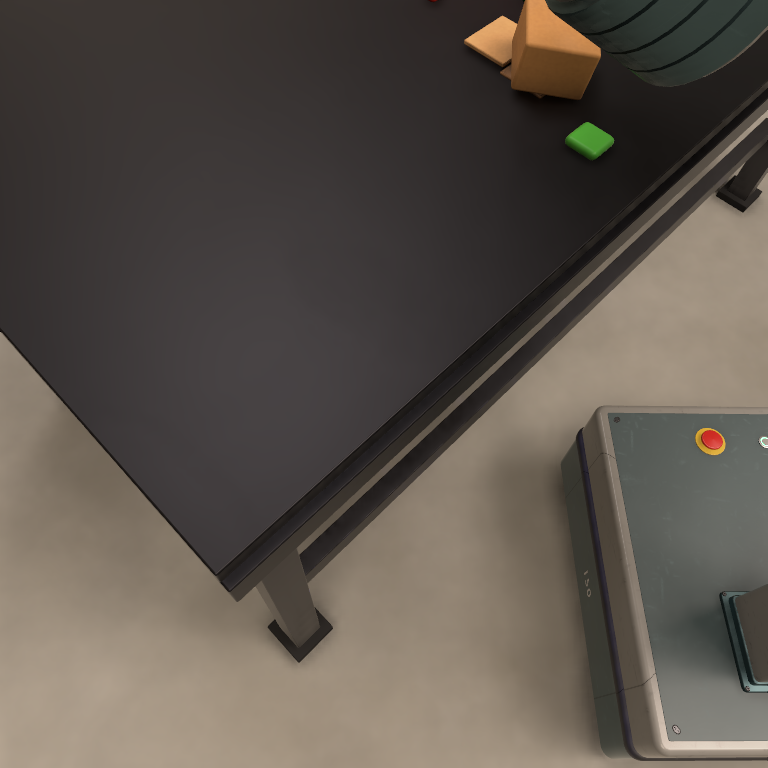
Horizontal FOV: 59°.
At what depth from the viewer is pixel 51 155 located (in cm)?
68.3

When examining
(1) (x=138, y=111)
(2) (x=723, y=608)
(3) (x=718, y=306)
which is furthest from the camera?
(3) (x=718, y=306)

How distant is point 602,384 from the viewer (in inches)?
56.27

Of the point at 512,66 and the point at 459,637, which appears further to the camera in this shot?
the point at 459,637

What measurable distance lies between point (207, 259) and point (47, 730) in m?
0.897

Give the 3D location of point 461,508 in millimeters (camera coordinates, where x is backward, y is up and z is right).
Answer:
(-1286, -238, 148)

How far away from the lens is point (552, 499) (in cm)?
130.0

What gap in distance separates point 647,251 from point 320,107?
84.4 cm

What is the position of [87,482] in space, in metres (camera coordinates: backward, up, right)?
(-1.288, -0.188, -0.567)

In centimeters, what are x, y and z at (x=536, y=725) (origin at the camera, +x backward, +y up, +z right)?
(-110.8, -56.2, 25.1)

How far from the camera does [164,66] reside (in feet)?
2.479

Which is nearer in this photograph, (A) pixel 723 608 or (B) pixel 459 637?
(A) pixel 723 608

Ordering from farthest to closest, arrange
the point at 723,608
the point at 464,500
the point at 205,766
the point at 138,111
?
1. the point at 464,500
2. the point at 205,766
3. the point at 723,608
4. the point at 138,111

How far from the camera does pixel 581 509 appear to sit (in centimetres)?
117.0

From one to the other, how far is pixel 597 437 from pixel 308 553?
0.498m

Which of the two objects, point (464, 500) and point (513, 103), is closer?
point (513, 103)

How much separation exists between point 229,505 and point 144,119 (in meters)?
0.445

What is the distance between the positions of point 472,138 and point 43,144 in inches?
17.47

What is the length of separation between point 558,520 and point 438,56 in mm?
855

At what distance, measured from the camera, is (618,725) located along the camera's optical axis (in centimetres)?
99.1

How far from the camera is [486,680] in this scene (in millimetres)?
1139

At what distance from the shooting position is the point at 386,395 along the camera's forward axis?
56.0 cm

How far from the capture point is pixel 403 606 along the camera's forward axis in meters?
1.194
